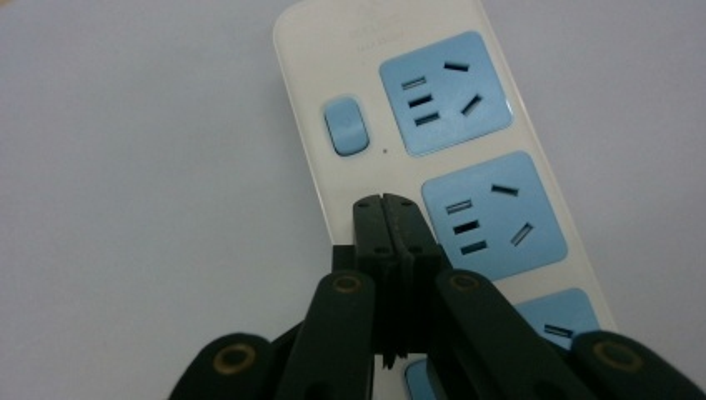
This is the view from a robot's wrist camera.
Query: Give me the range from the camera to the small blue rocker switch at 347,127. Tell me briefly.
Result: Roughly 11.6 cm from the viewpoint.
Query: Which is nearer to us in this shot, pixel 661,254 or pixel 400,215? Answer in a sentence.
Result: The closer one is pixel 400,215.
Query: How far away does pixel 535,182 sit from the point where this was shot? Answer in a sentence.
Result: Pixel 535,182 sits about 10.6 cm away.
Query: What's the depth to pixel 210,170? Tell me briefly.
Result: Maybe 15.4 cm.
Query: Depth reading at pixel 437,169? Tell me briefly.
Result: Somewhere near 11.1 cm.
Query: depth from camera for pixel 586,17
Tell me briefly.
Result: About 14.3 cm from the camera.
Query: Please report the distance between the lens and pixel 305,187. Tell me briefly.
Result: Roughly 14.7 cm.
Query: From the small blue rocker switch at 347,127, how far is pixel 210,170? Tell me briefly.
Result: approx 7.1 cm
